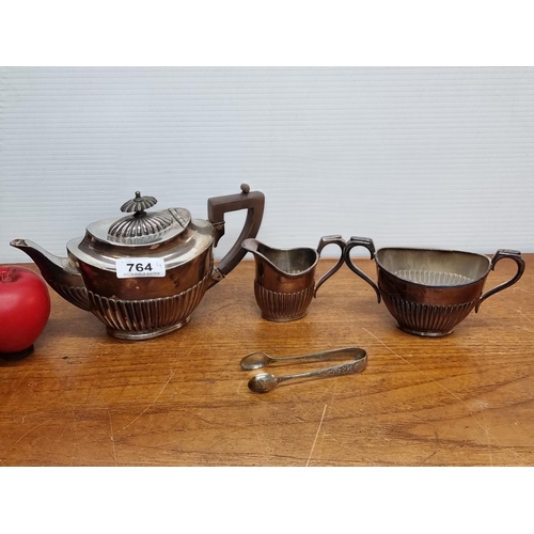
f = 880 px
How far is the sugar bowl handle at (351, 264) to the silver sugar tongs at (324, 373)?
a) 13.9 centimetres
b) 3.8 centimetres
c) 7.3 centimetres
a
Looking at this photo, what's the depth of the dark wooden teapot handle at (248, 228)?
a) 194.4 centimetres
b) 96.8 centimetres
b
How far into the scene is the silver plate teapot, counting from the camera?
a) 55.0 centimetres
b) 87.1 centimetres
b
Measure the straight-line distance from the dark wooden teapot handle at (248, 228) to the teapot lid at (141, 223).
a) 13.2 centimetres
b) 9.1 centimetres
a
